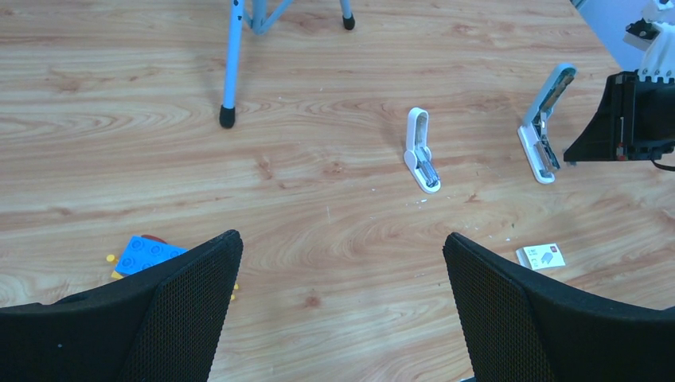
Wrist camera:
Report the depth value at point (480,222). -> 462 mm
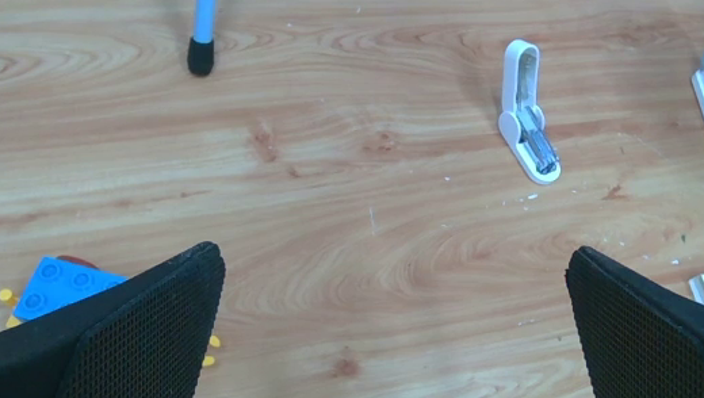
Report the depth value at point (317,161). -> 434 mm
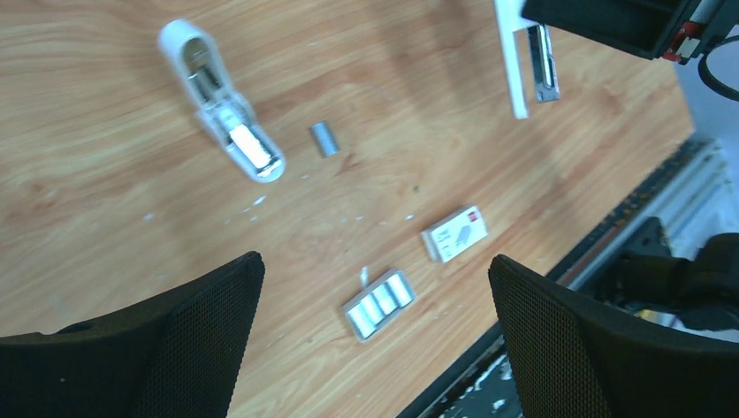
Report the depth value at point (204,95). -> 229 mm
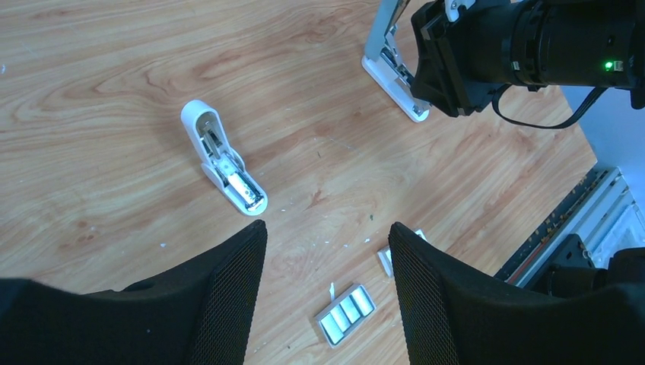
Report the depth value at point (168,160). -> 279 mm
